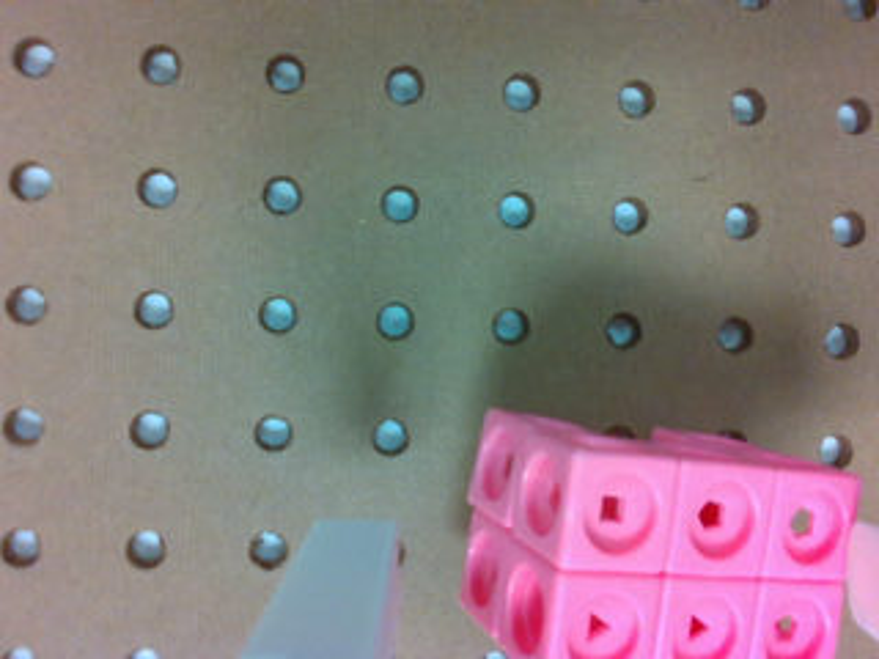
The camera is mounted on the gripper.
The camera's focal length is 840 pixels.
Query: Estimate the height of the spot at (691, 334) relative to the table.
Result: approximately 0 mm
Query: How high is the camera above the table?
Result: approximately 182 mm
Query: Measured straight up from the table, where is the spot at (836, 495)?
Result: approximately 45 mm
